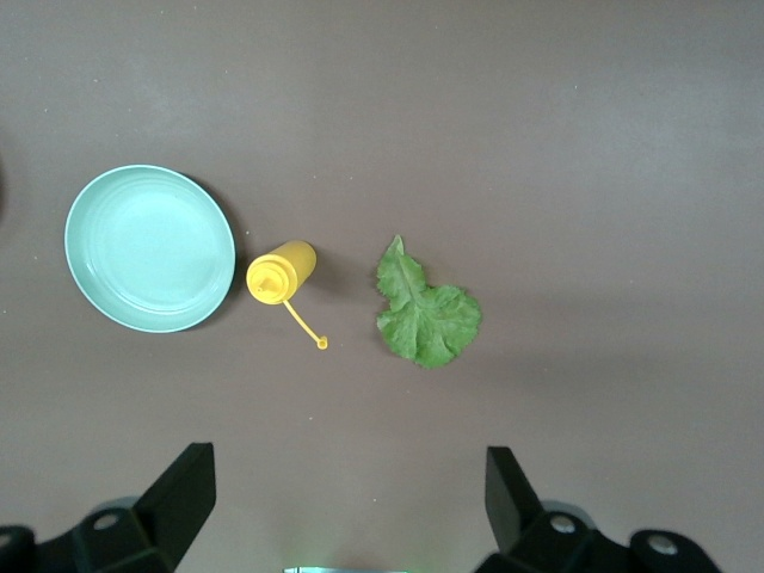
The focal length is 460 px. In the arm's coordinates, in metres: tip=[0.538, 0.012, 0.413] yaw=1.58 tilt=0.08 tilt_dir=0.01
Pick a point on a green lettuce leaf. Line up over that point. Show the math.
Green lettuce leaf: pixel (427, 325)
Where the gripper would land: (372, 270)
Gap right in the picture ~ 0.067 m
Gap up in the picture ~ -0.068 m
Picture right, in the arm's axes = (cos(yaw), sin(yaw)) = (cos(1.58), sin(1.58)) = (-0.009, 1.000)
Picture up, in the arm's axes = (-sin(yaw), cos(yaw)) = (-1.000, -0.009)
Move = gap right * picture right + gap up * picture up = 0.067 * (-0.009, 1.000) + (-0.068) * (-1.000, -0.009) = (0.067, 0.068) m
Target = tip + move = (0.538, 0.012) + (0.067, 0.068) = (0.605, 0.080) m
Length of the move = sqrt(0.067**2 + 0.068**2) = 0.095 m
Already lined up (within 0.02 m)? 0.095 >= 0.02, so no
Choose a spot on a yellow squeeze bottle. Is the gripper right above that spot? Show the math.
Yellow squeeze bottle: pixel (277, 273)
Where the gripper would land: (372, 270)
Gap right in the picture ~ -0.083 m
Gap up in the picture ~ 0.023 m
Picture right, in the arm's axes = (cos(yaw), sin(yaw)) = (cos(1.58), sin(1.58)) = (-0.009, 1.000)
Picture up, in the arm's axes = (-sin(yaw), cos(yaw)) = (-1.000, -0.009)
Move = gap right * picture right + gap up * picture up = -0.083 * (-0.009, 1.000) + 0.023 * (-1.000, -0.009) = (-0.022, -0.083) m
Target = tip + move = (0.538, 0.012) + (-0.022, -0.083) = (0.516, -0.071) m
Length of the move = sqrt((-0.022)**2 + (-0.083)**2) = 0.086 m
Lined up (within 0.02 m)? 0.086 >= 0.02, so no
